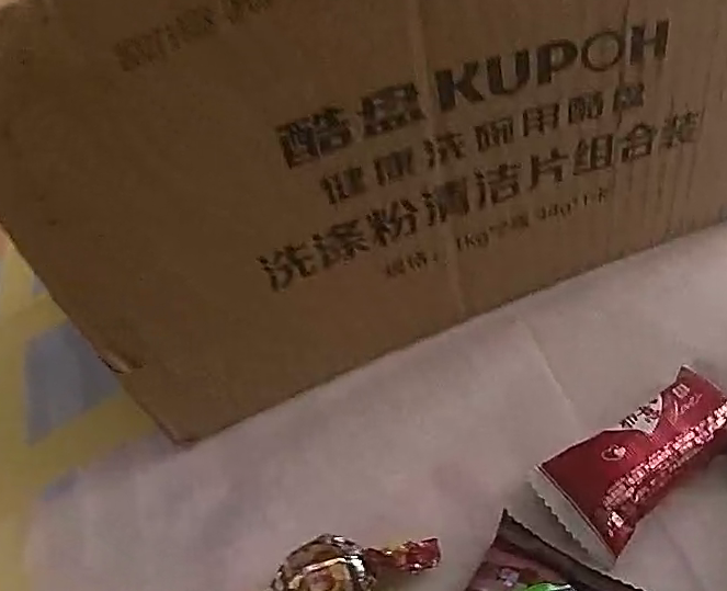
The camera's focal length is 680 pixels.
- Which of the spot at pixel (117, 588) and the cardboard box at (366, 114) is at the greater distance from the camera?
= spot at pixel (117, 588)
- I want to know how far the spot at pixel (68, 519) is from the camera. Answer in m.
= 0.21
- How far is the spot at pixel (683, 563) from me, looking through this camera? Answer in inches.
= 6
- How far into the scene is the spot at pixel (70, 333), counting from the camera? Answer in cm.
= 28
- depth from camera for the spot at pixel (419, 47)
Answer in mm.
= 146
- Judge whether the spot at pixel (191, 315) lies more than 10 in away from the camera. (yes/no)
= No
